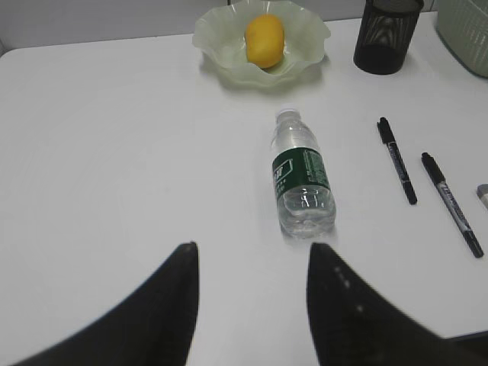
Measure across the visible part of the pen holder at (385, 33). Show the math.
Real size ≈ 7.6 cm
Edge pixels: (360, 28), (410, 40)
Size in pixels = √((410 − 360)² + (40 − 28)²) = 51 px
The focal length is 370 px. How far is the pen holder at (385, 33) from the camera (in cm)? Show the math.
Depth = focal length × real size ÷ size in pixels = 370 × 7.6 ÷ 51 = 55.1 cm
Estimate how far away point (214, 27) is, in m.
0.629
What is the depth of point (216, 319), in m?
0.349
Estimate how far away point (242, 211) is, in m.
0.429
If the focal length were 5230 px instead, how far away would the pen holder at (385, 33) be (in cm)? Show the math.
Depth = focal length × real size ÷ size in pixels = 5230 × 7.6 ÷ 51 = 779.4 cm
